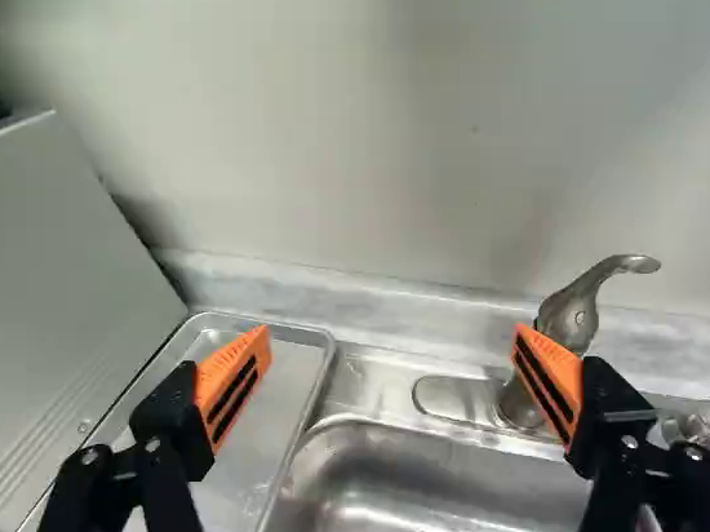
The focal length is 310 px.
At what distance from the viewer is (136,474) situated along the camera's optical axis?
0.103 meters

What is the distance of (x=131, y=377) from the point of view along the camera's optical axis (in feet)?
1.316

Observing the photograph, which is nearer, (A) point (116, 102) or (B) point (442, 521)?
(A) point (116, 102)

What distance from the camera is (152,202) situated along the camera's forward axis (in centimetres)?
42.8

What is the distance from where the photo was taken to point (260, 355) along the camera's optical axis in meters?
0.174

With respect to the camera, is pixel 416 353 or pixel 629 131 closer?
pixel 629 131

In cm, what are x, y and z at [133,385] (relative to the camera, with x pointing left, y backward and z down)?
(27.1, -40.3, 14.7)

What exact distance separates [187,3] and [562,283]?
45.1cm

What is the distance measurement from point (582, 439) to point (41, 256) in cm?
40.9

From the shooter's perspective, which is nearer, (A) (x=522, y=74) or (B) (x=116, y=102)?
(A) (x=522, y=74)

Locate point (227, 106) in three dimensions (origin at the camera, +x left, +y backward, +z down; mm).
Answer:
(122, -305, -155)

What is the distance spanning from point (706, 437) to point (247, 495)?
1.555 feet

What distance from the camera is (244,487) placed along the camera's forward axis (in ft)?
1.069

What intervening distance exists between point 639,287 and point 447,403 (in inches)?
10.04

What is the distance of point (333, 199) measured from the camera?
34.4 cm

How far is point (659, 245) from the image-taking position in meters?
0.267

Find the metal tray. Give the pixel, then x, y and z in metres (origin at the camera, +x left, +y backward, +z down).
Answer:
[248, 462], at (0.114, -0.343, 0.212)

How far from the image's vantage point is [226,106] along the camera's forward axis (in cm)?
30.6

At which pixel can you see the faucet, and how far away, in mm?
[571,322], 224 mm
